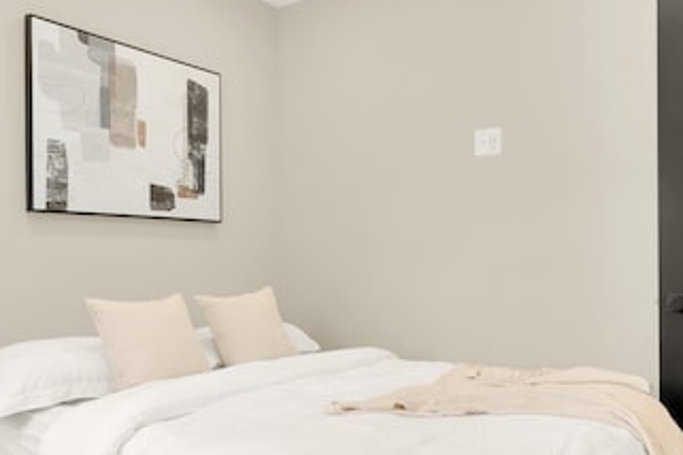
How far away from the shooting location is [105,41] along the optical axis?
3113mm

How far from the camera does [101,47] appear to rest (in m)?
3.09

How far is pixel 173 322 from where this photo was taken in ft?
8.69

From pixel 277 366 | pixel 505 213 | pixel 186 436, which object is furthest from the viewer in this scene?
pixel 505 213

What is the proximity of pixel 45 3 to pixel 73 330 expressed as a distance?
1.46 m

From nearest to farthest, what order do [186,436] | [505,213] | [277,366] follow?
[186,436] < [277,366] < [505,213]

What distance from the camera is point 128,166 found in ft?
10.5

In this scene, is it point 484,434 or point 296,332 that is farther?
point 296,332

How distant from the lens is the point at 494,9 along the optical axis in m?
3.42

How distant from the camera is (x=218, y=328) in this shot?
9.59 ft

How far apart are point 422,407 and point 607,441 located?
0.54 m

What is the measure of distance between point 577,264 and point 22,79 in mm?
2598

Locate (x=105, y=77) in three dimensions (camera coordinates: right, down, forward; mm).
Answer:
(-1101, -691, 3096)

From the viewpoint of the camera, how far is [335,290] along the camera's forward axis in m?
3.92

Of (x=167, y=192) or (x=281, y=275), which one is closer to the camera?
(x=167, y=192)

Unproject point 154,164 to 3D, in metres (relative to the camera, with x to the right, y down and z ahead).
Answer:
(-0.95, -0.31, 3.33)

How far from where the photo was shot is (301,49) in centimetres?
416

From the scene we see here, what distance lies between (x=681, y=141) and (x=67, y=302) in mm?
2762

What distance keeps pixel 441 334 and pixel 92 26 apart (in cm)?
230

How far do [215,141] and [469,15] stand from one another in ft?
4.93

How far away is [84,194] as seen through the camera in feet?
9.85

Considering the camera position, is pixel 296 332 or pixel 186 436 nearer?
pixel 186 436

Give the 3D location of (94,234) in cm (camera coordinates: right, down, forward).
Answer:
(-117, 4, 309)
